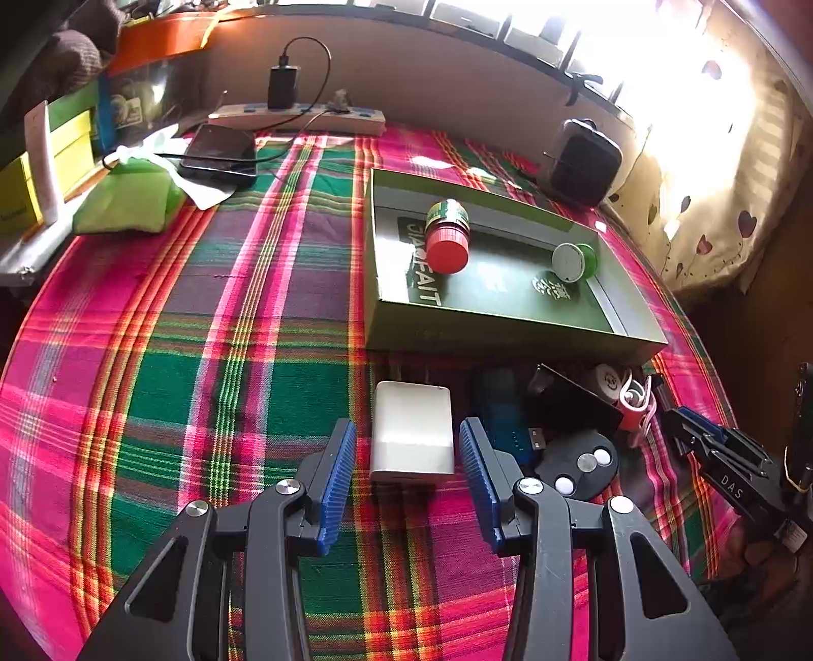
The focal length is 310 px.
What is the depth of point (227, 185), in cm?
21.0
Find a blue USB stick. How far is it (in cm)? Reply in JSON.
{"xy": [501, 407], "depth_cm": 14.4}
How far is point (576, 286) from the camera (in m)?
0.254
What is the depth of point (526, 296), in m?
0.220
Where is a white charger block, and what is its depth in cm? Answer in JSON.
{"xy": [413, 432], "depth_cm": 12.0}
